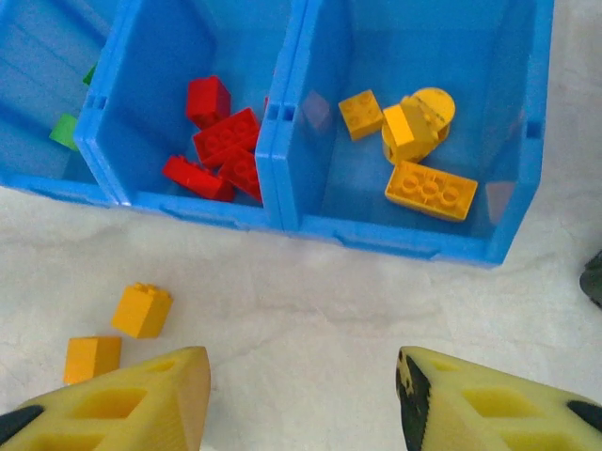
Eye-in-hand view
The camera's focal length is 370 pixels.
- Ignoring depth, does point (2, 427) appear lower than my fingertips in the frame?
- Yes.
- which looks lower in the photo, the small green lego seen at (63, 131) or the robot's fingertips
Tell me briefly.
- The robot's fingertips are lower in the photo.
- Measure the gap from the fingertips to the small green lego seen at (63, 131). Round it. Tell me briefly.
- My estimate: 42 centimetres.
